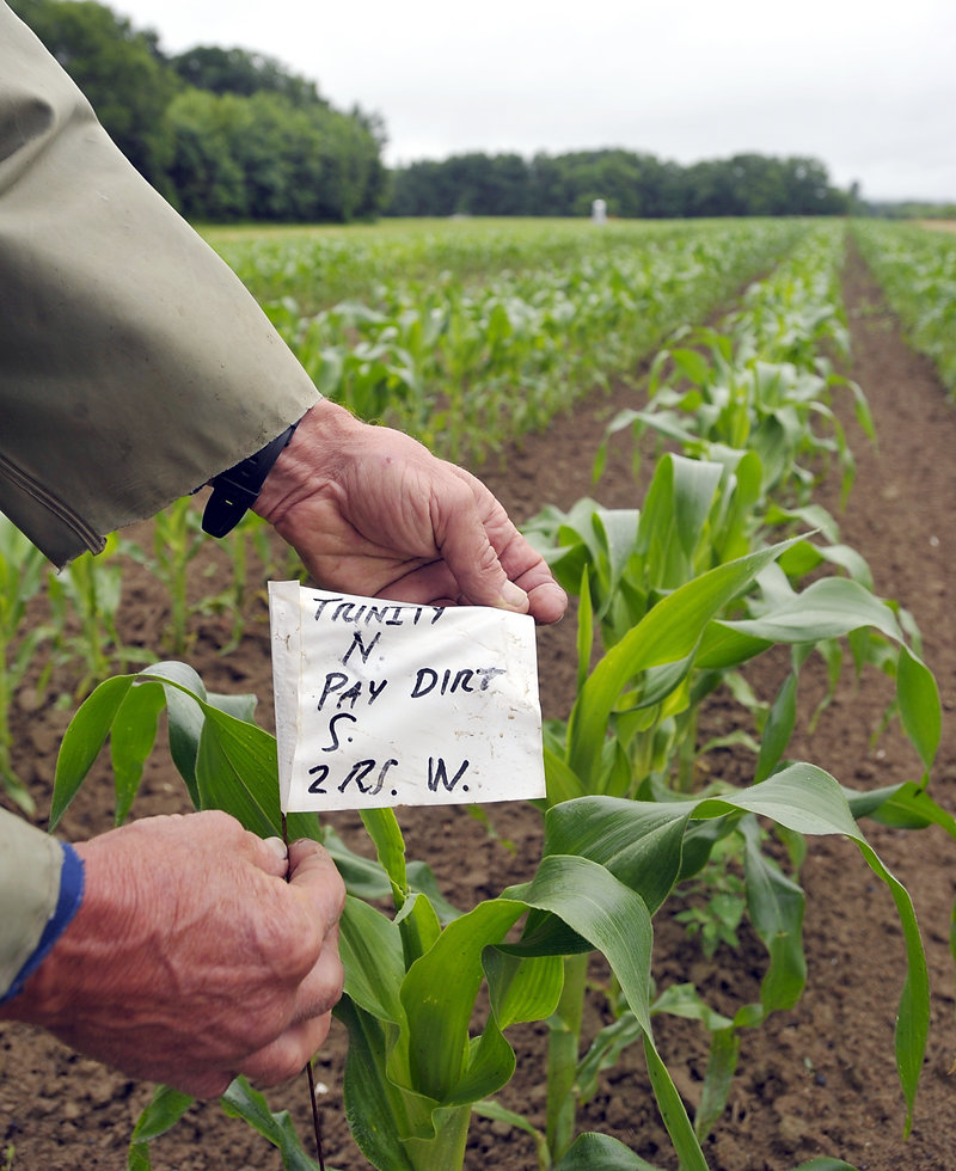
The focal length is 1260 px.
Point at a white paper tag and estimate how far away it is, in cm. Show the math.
Pixel: (400, 702)
Edge pixels: (274, 678), (539, 728)
Span in the image = √((539 - 274)² + (728 - 678)²) = 270 px
Real span ≈ 9.5 cm
Distance = focal length × real span / span in the image = 1260 × 9.5 / 270 = 44.3 cm
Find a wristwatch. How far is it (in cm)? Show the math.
Pixel: (240, 486)
Edge pixels: (204, 531), (296, 422)
Span in the image = √((296 - 204)² + (531 - 422)²) = 143 px
Real span ≈ 6.1 cm
Distance = focal length × real span / span in the image = 1260 × 6.1 / 143 = 53.7 cm
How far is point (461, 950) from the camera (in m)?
0.47
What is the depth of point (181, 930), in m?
0.40
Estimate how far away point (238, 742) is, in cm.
48.1
